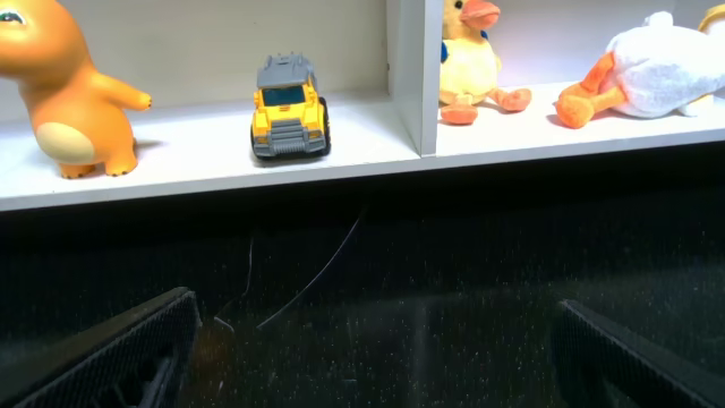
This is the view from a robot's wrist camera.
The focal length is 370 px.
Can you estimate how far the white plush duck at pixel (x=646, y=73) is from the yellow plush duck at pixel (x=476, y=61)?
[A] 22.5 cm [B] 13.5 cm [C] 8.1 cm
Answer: B
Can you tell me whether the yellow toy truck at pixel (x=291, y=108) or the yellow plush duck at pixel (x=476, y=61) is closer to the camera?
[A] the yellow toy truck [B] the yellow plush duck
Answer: A
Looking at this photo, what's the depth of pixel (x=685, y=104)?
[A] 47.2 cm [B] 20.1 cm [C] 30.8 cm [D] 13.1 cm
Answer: C
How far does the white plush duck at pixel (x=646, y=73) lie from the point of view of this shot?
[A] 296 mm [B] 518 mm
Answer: A
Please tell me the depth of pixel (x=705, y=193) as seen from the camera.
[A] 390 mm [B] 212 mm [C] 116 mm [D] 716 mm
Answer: A
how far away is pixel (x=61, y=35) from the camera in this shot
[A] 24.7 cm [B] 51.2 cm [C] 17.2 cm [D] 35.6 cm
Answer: A
